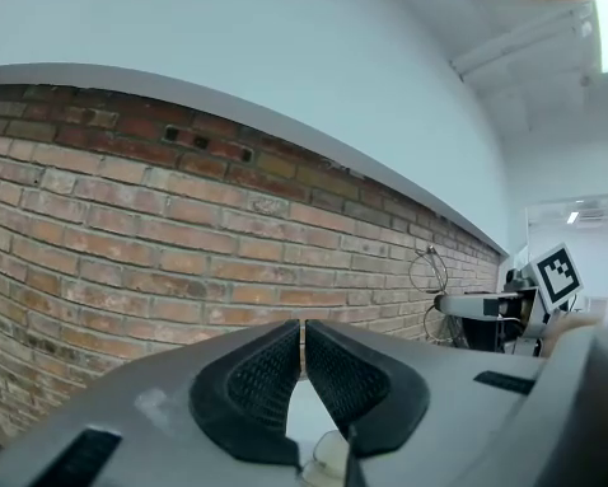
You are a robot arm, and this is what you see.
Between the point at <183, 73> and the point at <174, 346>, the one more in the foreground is the point at <183, 73>.
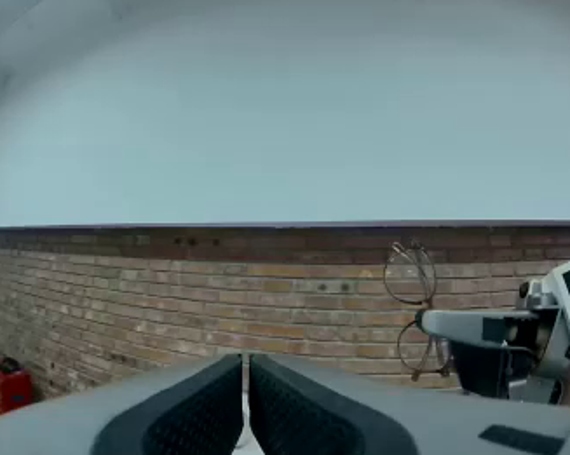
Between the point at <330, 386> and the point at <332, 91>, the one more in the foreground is the point at <330, 386>.
